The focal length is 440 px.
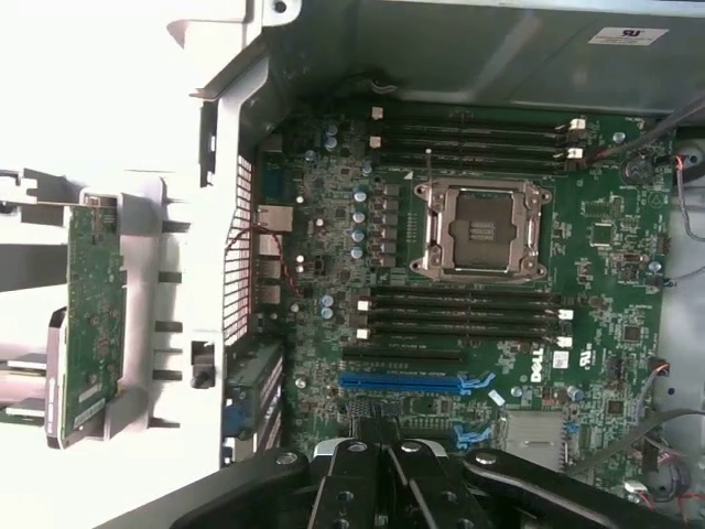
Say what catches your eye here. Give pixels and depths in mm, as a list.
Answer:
- green board (94, 309): 286 mm

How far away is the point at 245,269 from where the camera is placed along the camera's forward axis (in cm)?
27.8

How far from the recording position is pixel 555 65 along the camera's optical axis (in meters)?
0.251

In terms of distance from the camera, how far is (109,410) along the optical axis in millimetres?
307

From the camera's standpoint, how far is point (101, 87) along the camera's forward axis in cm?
33.3

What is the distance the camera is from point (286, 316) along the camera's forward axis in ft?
1.074

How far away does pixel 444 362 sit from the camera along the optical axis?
0.328 metres

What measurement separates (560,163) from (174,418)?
0.358 meters

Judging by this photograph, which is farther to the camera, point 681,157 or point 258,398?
point 681,157

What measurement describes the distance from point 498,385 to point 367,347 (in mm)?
105

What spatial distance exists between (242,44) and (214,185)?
5.8cm

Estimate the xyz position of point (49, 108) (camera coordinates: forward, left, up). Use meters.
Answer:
(0.334, 0.235, 0.126)

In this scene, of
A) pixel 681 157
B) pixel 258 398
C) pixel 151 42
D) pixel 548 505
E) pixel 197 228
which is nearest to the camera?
pixel 548 505

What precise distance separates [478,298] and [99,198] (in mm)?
275

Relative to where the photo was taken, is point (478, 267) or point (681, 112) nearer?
point (681, 112)

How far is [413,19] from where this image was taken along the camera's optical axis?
212 mm

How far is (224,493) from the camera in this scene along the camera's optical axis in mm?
83

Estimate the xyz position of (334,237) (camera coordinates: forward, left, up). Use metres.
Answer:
(0.324, 0.013, 0.024)
